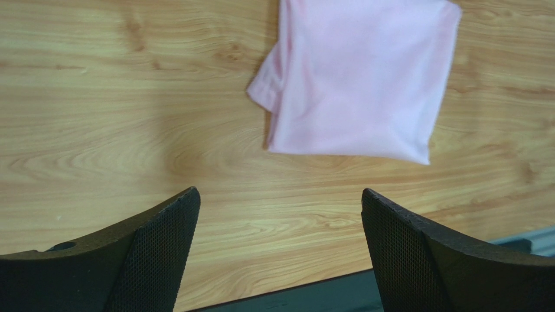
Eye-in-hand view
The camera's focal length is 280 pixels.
**Question:** Give me the direct distance from point <125, 67> to point <418, 137>.
(a) 72 cm (b) 34 cm
**Answer:** b

**Question:** Could you figure out which of point <418, 137> and point <506, 203> is farther away?
(a) point <418, 137> (b) point <506, 203>
**Answer:** b

**Question:** What's the depth to point <531, 18>?
(a) 215 cm (b) 45 cm (c) 98 cm
**Answer:** b

**Question:** Guess how far point <8, 174> is from the lens.
(a) 23 cm (b) 64 cm (c) 39 cm (d) 107 cm
**Answer:** a

